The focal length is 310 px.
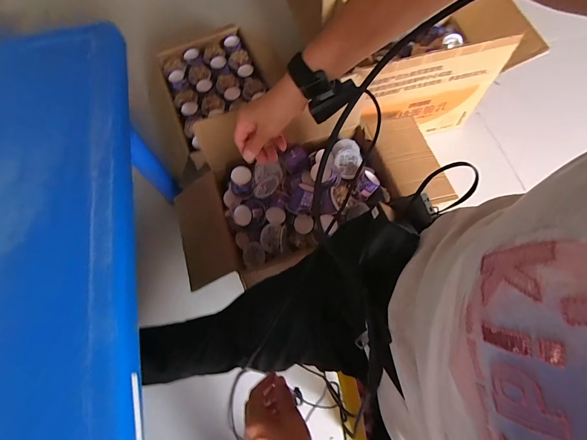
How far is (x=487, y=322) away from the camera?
0.201 m

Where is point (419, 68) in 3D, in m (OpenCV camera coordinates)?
(0.292, -0.352, 0.721)

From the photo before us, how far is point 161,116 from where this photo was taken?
3.020 feet

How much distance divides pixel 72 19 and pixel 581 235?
2476mm

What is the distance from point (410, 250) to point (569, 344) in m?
0.217

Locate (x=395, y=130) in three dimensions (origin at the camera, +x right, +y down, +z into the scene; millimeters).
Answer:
(256, -224, 780)

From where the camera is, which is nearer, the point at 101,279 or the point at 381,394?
the point at 381,394

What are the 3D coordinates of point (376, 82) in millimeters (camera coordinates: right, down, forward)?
(199, -327, 738)

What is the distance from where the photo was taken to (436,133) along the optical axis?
96.8 centimetres

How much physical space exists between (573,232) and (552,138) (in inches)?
36.63

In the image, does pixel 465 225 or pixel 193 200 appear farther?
pixel 193 200

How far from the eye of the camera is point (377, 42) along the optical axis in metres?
0.344

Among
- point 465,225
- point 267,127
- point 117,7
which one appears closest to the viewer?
point 465,225

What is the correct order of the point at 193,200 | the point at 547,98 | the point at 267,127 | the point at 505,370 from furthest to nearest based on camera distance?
the point at 547,98 → the point at 193,200 → the point at 267,127 → the point at 505,370

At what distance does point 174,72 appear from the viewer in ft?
3.021

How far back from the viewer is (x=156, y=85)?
92.4 cm

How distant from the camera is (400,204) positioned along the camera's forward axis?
46.0cm

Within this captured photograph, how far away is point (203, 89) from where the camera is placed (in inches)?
36.04

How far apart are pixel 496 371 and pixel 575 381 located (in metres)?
0.044

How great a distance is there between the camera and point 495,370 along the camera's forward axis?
7.77 inches

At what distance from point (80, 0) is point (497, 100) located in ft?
7.167

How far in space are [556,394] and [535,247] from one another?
78mm
